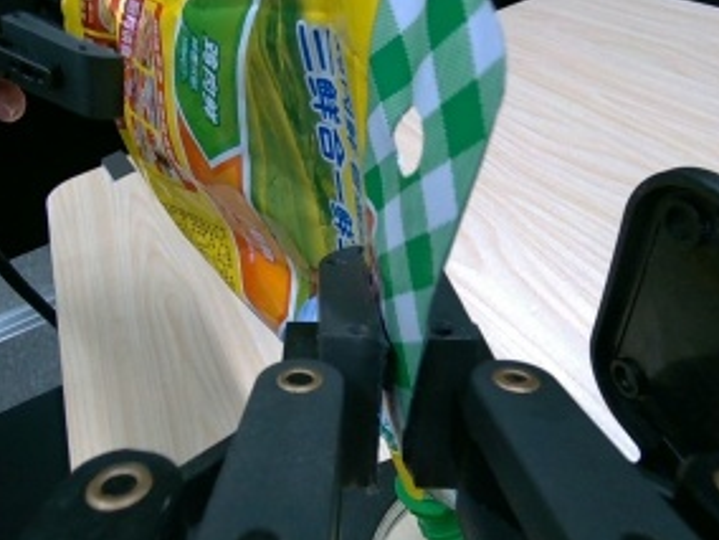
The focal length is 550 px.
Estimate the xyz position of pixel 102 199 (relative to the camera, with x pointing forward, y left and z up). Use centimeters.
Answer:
(43.6, 21.0, 5.8)

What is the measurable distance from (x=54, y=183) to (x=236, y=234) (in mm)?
1304

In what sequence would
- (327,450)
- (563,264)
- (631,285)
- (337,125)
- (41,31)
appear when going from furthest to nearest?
(563,264), (41,31), (631,285), (337,125), (327,450)

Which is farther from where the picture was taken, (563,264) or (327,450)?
(563,264)

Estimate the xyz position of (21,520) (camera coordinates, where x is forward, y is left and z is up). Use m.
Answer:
(0.330, 0.210, -0.156)

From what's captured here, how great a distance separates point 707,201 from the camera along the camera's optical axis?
9.6cm

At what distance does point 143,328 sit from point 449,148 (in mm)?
296

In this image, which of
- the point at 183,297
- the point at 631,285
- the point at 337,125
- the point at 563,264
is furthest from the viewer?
the point at 183,297

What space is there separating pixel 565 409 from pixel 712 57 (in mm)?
486

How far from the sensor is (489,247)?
327 mm

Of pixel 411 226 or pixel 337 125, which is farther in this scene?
pixel 337 125

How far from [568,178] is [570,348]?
0.14 metres

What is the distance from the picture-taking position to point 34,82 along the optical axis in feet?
0.56

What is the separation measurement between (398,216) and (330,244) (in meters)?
0.05

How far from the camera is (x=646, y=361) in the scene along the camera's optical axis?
12.8 centimetres

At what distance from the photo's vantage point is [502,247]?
1.067ft

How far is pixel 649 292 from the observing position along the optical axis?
0.12 m

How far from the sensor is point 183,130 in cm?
15.7

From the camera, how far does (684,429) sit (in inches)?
4.42

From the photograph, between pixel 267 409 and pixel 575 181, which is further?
pixel 575 181

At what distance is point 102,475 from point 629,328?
4.54 inches

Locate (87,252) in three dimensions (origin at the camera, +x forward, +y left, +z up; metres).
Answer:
(0.386, 0.197, 0.013)

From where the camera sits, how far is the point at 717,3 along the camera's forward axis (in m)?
1.31
